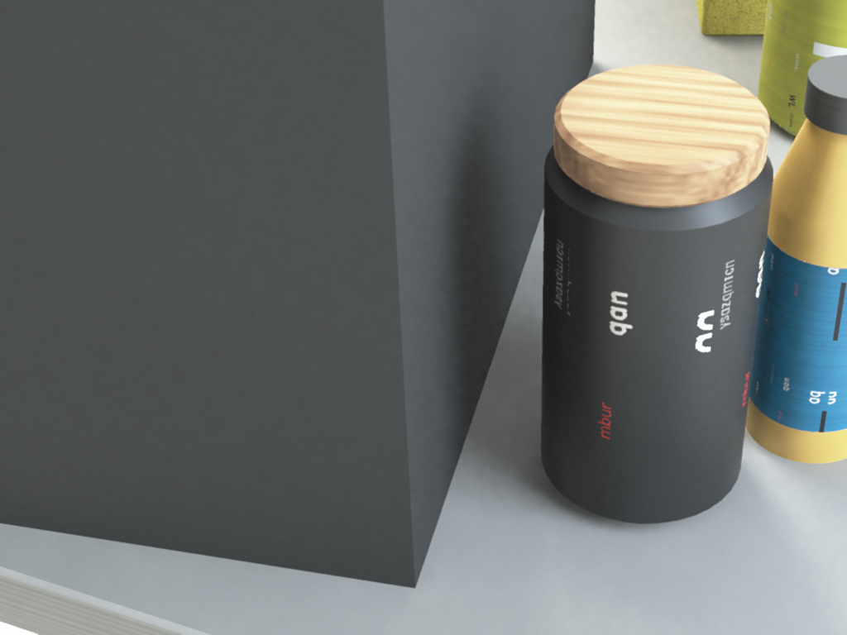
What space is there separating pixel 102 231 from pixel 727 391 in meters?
0.207

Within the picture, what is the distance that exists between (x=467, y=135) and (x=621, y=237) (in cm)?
7.8

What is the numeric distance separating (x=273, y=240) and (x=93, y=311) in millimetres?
71

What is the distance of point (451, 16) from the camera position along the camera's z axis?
0.487 m

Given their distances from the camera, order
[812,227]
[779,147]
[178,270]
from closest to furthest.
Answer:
[178,270] → [812,227] → [779,147]

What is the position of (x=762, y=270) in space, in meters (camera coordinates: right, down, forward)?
(0.109, -0.015, 0.515)

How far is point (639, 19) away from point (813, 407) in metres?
0.359

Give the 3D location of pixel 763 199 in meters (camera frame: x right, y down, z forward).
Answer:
(0.104, -0.036, 0.488)

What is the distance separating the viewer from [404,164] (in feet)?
1.481

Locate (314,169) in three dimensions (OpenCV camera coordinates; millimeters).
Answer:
(-30, -41, 444)

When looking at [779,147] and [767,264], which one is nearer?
[767,264]

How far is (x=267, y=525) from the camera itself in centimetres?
53.6

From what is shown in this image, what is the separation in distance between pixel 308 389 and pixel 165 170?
84 millimetres

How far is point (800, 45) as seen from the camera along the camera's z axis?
0.728 metres

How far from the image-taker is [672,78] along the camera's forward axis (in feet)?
1.673

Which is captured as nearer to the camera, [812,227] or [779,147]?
[812,227]

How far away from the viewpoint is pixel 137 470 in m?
0.535

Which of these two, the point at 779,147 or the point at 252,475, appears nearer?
the point at 252,475

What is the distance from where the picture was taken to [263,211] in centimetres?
45.7

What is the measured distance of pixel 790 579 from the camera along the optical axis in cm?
53.4

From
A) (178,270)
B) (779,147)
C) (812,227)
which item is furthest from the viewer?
(779,147)

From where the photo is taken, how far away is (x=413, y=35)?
0.443 m

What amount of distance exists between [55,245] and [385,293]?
0.103 meters
